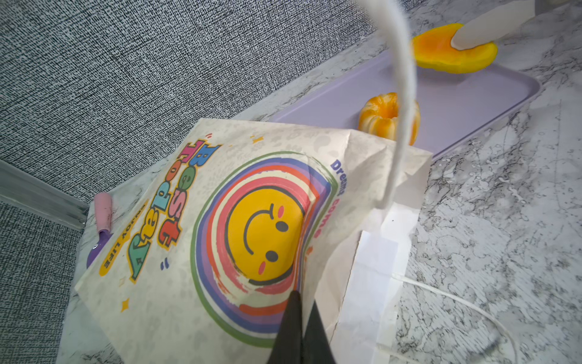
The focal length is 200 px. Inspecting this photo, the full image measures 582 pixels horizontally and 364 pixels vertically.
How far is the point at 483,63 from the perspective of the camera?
1.025ft

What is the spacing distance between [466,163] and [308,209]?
26.9cm

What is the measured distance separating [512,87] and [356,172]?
38.7 centimetres

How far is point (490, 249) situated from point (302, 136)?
0.750 ft

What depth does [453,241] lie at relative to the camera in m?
0.23

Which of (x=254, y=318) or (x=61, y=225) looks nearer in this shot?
(x=254, y=318)

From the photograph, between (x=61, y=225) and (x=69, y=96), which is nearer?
(x=69, y=96)

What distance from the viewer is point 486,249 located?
0.21 metres

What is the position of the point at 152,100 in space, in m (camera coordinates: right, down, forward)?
(-0.313, -0.173, 0.434)

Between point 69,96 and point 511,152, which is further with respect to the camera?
point 69,96

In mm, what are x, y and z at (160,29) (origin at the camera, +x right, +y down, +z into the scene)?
(-260, -275, 379)

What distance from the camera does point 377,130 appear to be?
0.29m

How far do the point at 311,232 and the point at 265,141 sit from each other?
8.7 centimetres

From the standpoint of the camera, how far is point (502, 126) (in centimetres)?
28.8

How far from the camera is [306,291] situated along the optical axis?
0.08 metres

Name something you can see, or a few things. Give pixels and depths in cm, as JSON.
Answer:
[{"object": "bag", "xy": [188, 220], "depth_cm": 15.1}]

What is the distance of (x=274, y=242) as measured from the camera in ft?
0.39

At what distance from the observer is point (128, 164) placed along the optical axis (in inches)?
18.71
